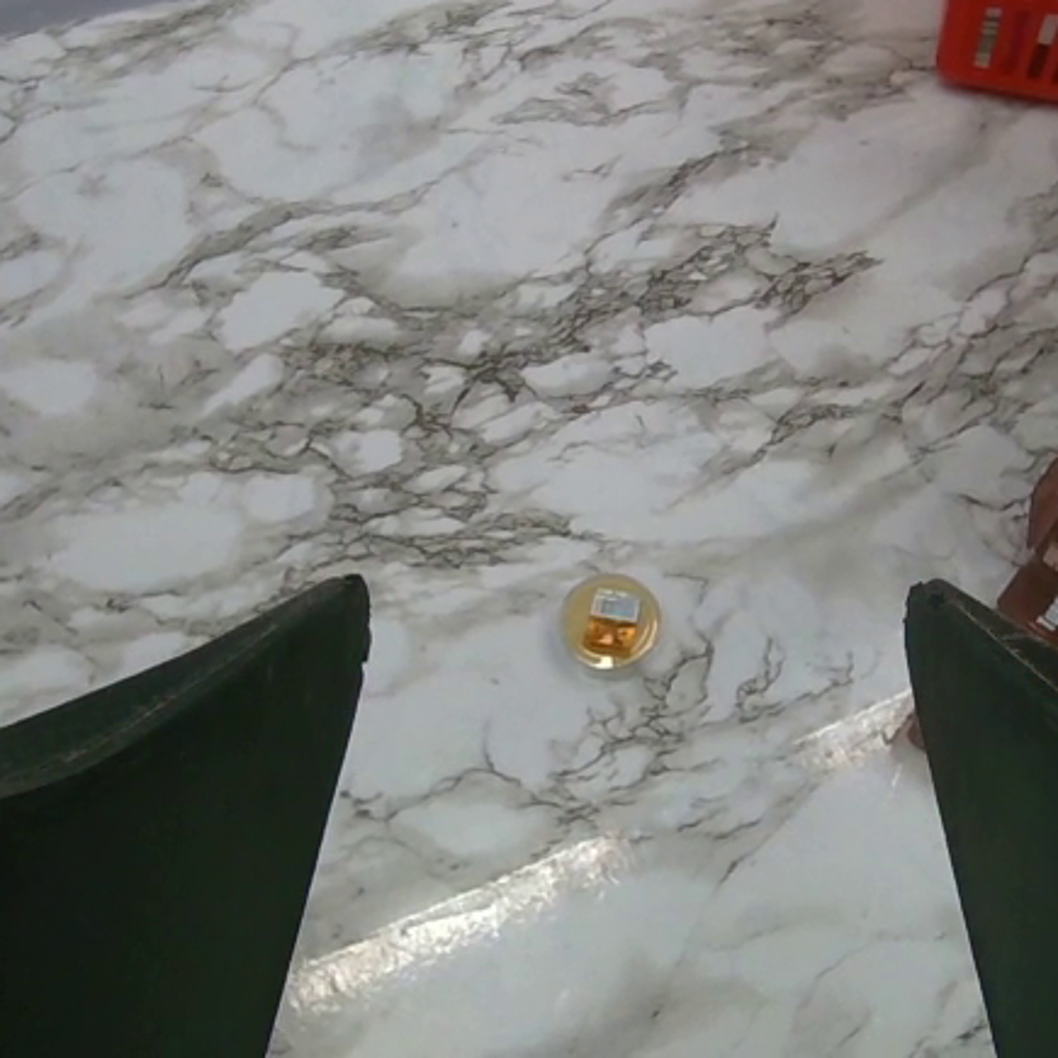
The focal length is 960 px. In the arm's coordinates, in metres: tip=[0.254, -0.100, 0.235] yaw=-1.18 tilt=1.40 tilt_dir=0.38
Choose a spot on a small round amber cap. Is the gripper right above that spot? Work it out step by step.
Small round amber cap: pixel (614, 623)
Spot straight below the gripper: (652, 847)
Offset right in the image ≈ -0.015 m
Offset up in the image ≈ 0.079 m
Image right, in the arm's axes = (cos(yaw), sin(yaw)) = (cos(-1.18), sin(-1.18)) = (0.381, -0.925)
Image up, in the arm's axes = (-sin(yaw), cos(yaw)) = (0.925, 0.381)
Move = offset right · image right + offset up · image up = -0.015 · (0.381, -0.925) + 0.079 · (0.925, 0.381) = (0.067, 0.044) m
New position = tip + move = (0.254, -0.100) + (0.067, 0.044) = (0.321, -0.056) m
Length of the move = √(0.067² + 0.044²) = 0.080 m
Lined up (within 0.02 m)? 0.080 ≥ 0.02, so no
